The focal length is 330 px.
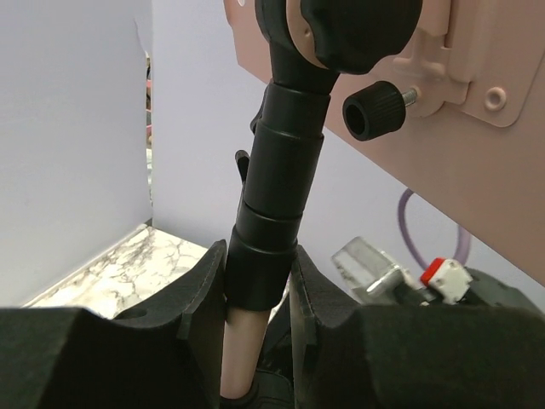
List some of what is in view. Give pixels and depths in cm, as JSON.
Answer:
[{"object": "black knob", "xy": [375, 111], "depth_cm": 12.0}]

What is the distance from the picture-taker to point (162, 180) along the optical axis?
2.629ft

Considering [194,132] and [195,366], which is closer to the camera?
[195,366]

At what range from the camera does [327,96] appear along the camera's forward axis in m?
0.10

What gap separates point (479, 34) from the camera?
94 mm

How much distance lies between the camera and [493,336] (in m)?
0.03

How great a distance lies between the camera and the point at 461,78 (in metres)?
0.10

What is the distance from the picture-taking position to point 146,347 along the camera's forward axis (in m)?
0.05

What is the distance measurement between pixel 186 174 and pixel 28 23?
384 millimetres

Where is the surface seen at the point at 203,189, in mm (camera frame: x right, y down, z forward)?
(-166, -44, 768)

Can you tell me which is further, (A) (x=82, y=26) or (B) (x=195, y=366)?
(A) (x=82, y=26)

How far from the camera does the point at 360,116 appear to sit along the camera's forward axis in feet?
0.41

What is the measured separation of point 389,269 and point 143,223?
759mm

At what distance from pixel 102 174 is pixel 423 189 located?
668mm

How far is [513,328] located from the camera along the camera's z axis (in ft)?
0.11

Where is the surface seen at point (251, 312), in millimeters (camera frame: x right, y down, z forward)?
(-9, 40, 130)

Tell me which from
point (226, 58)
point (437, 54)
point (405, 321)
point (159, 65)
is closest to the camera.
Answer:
point (405, 321)

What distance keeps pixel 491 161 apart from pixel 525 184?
0.040ft
